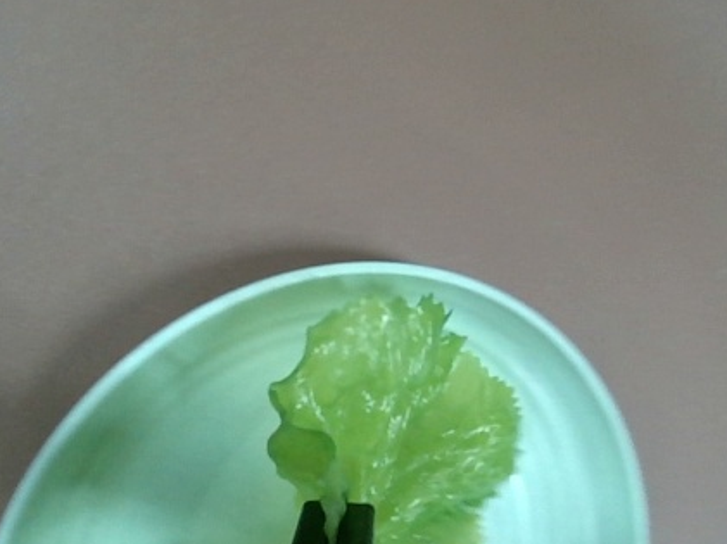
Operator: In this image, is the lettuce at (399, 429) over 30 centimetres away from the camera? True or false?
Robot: False.
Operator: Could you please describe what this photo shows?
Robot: A frilly green lettuce leaf is over a round, pale green plate, with the dark tips of a gripper at its base. The plate rests on a plain greyish-brown surface. Nothing else is on the surface in view.
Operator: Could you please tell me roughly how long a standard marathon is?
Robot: About 42.2 kilometres
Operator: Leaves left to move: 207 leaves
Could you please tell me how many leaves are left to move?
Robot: 207 leaves
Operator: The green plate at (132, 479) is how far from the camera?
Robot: 17.4 centimetres.
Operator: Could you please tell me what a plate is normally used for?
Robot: Holding or serving food
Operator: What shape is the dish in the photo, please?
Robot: Round
